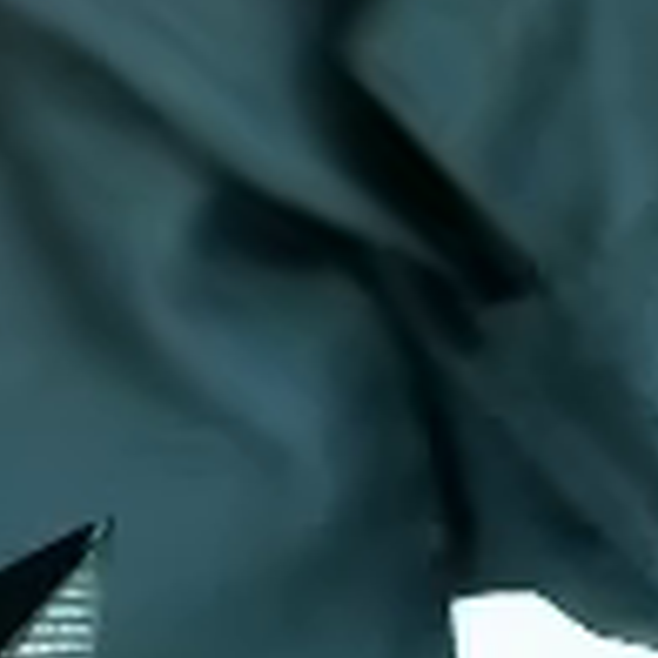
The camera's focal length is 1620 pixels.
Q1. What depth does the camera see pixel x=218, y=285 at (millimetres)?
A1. 239 millimeters

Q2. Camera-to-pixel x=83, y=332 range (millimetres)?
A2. 240 millimeters

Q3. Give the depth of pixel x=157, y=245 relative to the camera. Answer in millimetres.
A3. 231 millimeters

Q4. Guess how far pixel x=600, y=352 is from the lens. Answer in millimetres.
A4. 235 millimeters

